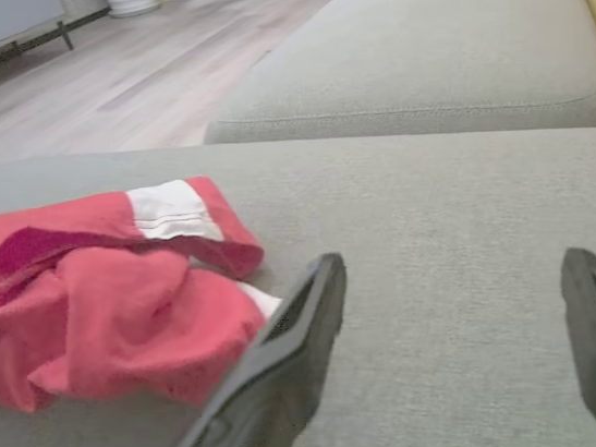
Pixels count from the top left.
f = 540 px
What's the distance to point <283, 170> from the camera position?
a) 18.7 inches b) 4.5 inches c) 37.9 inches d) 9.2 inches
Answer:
a
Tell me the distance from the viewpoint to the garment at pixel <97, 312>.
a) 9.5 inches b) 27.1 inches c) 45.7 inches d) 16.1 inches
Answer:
a
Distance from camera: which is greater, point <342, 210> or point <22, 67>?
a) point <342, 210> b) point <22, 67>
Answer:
b
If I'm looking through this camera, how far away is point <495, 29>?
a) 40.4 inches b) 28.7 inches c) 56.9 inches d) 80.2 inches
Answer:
b
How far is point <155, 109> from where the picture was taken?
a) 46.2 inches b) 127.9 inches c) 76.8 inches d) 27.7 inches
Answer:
c
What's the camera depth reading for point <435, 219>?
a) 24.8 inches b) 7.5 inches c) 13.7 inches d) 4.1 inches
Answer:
c
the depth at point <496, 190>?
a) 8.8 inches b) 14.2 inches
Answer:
b
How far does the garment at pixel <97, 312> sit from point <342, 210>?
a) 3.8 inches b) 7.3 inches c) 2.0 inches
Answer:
b
